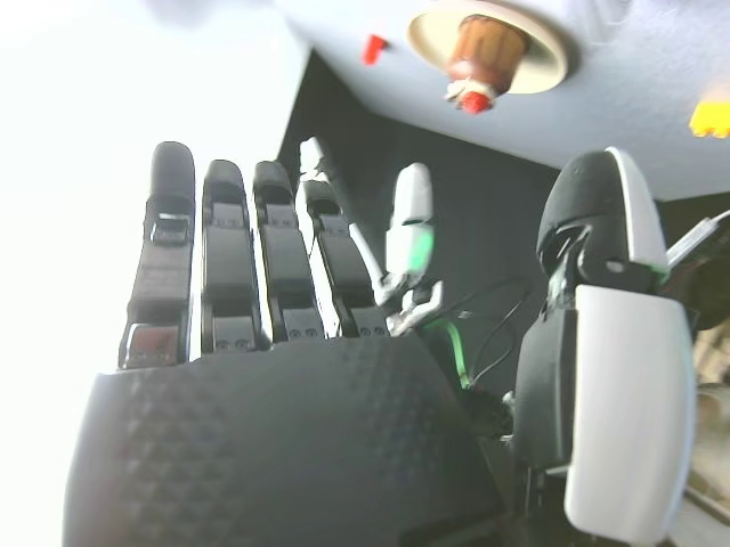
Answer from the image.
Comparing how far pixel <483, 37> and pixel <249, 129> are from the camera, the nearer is pixel <483, 37>.
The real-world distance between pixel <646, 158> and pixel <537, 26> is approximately 0.30 m.
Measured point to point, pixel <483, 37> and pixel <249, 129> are 0.29 m apart.
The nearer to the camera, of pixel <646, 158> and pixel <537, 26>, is pixel <537, 26>.
